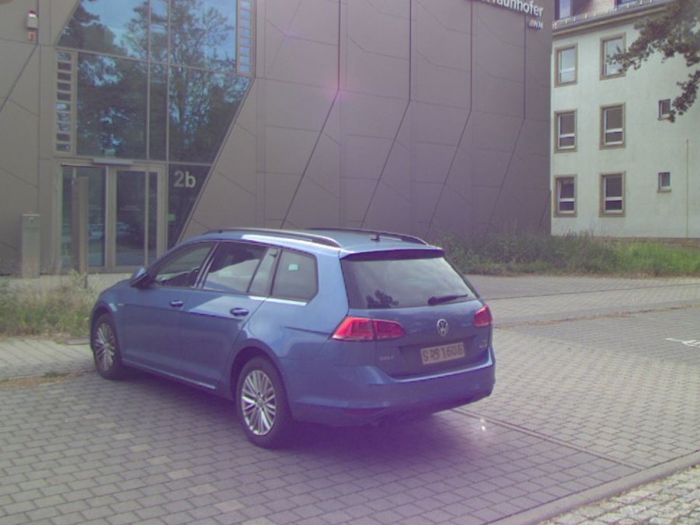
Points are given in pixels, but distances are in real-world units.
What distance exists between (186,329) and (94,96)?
37042 millimetres

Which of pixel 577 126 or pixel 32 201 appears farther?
pixel 577 126

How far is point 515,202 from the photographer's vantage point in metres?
26.5

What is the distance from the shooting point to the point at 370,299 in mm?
5092

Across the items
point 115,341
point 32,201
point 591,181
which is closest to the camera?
point 115,341

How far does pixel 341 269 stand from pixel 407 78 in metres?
19.1

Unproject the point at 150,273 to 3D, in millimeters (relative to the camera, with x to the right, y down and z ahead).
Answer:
(-1749, 86, 6854)

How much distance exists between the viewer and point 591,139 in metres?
40.1

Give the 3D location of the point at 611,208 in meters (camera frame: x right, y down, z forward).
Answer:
(13.51, -2.65, 39.22)

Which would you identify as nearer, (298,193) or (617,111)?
(298,193)

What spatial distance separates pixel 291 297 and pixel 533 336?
569cm

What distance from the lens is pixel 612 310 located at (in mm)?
13188

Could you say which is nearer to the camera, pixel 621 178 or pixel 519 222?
pixel 519 222

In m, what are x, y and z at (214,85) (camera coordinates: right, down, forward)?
(-8.17, -10.28, 46.22)

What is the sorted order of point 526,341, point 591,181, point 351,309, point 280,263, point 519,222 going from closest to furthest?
point 351,309, point 280,263, point 526,341, point 519,222, point 591,181

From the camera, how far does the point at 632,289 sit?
16985 mm

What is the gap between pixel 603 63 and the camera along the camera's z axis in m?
39.3

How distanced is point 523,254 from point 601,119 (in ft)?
67.1

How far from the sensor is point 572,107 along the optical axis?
134 ft

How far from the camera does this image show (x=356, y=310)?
500 cm

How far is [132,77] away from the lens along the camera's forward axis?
39.2 meters

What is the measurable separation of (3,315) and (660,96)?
34.5 m

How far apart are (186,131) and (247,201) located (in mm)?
23149
